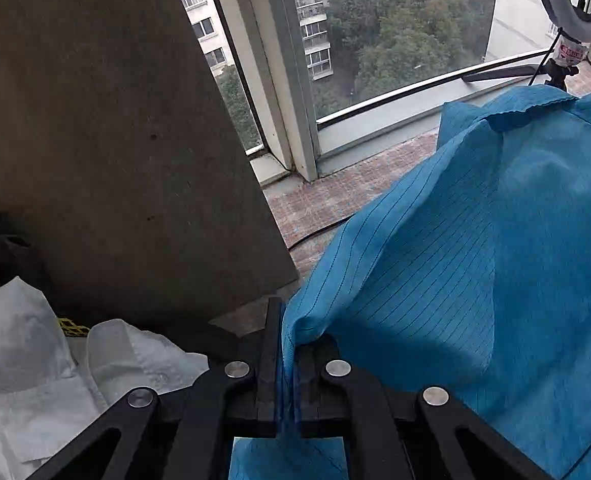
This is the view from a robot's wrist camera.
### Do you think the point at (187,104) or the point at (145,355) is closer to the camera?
the point at (187,104)

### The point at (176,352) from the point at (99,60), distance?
20.0 cm

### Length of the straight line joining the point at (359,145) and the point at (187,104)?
28.3 cm

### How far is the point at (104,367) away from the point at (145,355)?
3.5 cm

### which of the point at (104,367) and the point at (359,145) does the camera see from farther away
the point at (359,145)

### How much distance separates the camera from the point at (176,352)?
21.0 cm

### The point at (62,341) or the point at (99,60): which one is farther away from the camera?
the point at (62,341)

